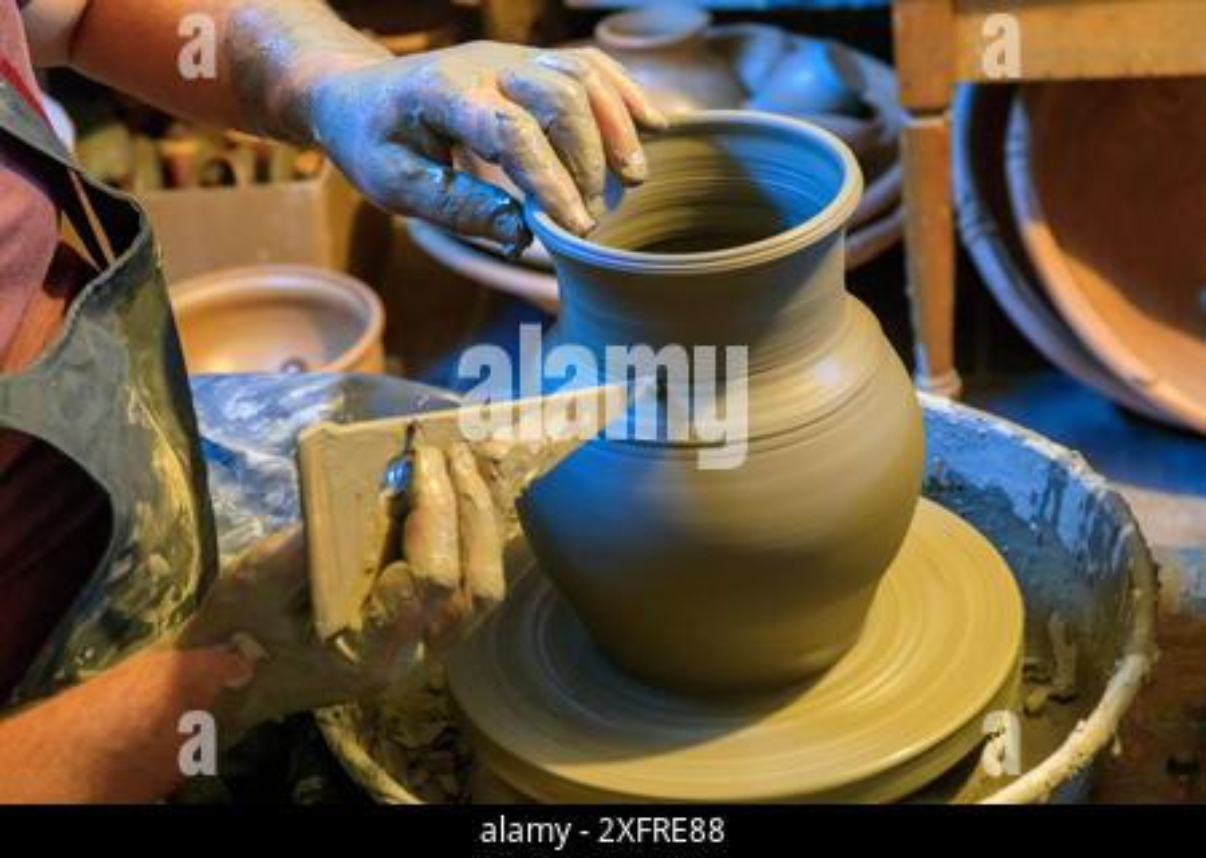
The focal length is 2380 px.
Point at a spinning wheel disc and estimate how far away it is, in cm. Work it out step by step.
Location: (775, 733)
Endpoints: (475, 733), (1017, 658)
Size in pixels = sqrt((1017 - 475)^2 + (733 - 658)^2) = 547 px
Real size ≈ 26.7 cm
Depth = focal length * real size / size in pixels = 2380 * 26.7 / 547 = 116.2 cm
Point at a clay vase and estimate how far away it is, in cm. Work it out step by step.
Location: (805, 414)
Endpoints: (724, 687), (741, 113)
Size in pixels = sqrt((741 - 724)^2 + (687 - 113)^2) = 574 px
Real size ≈ 26.6 cm
Depth = focal length * real size / size in pixels = 2380 * 26.6 / 574 = 110.3 cm
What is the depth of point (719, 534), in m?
1.084
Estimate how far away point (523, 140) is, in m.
1.074
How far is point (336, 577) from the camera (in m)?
1.019
